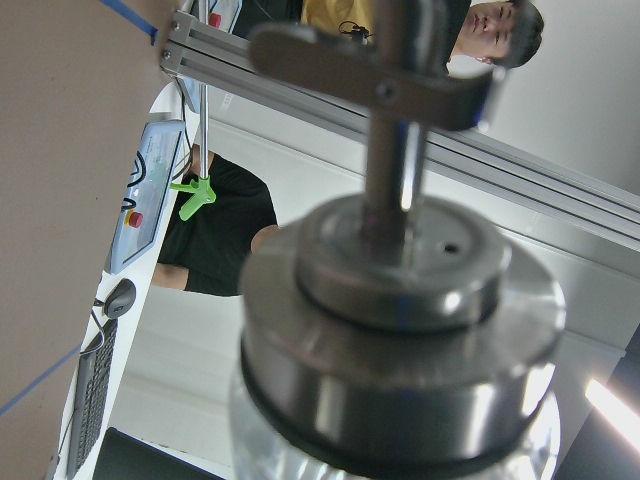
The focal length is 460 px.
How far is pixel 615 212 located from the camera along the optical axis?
0.565 m

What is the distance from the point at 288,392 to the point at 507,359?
0.064m

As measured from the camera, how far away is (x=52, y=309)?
488mm

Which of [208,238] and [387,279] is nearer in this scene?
[387,279]

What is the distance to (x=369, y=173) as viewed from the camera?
145mm

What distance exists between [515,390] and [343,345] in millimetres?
49

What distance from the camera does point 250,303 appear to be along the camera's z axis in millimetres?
150

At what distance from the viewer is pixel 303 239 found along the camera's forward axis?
0.507 ft

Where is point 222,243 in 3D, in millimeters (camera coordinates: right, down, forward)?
(-332, 17, 1553)

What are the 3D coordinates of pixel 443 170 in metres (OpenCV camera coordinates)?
(0.149, -0.083, 0.564)

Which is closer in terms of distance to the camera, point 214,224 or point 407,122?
point 407,122

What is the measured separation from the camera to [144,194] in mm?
891

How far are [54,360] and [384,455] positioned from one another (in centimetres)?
53.6

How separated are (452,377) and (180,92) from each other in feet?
3.236

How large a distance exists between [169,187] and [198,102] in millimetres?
228

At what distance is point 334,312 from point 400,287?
22 mm

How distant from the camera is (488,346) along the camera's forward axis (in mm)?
132

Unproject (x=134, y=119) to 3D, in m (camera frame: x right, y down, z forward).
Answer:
(-0.212, -0.135, 0.524)

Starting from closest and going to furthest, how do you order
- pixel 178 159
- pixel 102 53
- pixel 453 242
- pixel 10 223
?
pixel 453 242 < pixel 10 223 < pixel 102 53 < pixel 178 159

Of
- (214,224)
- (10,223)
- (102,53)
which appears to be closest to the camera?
(10,223)

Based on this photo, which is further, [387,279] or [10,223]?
[10,223]

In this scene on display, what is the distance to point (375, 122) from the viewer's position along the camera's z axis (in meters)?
0.135

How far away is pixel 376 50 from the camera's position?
0.425ft
